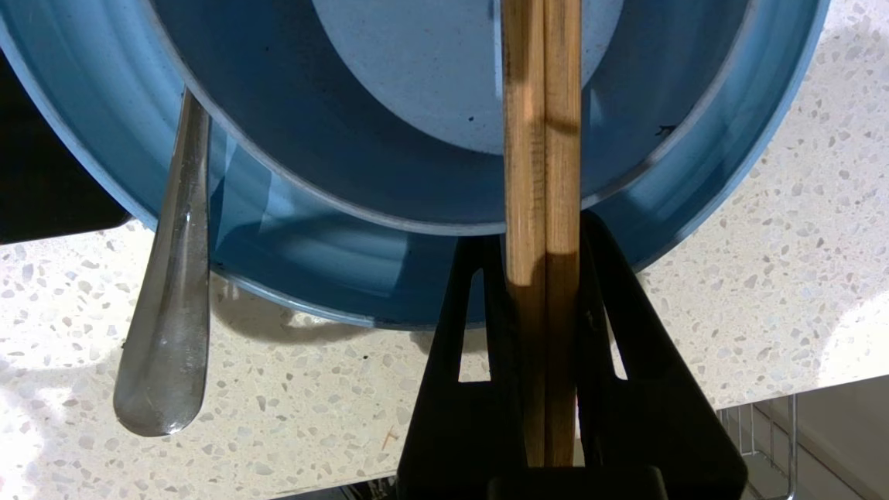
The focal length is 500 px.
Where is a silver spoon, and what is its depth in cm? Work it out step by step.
Position in the image: (167, 338)
Edges: (150, 436), (208, 138)
Size in pixels = √((208 - 150)² + (436 - 138)²) = 304 px
True size ≈ 7.4 cm
Distance = focal length × true size / size in pixels = 500 × 7.4 / 304 = 12.2 cm
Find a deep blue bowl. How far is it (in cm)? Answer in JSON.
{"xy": [371, 145], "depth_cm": 13.6}
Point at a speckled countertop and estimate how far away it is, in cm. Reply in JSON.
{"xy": [813, 238], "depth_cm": 17.3}
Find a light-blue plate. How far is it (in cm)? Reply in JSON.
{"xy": [324, 275], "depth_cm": 14.2}
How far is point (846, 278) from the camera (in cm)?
17.7
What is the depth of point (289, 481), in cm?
17.6
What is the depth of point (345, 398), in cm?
17.1
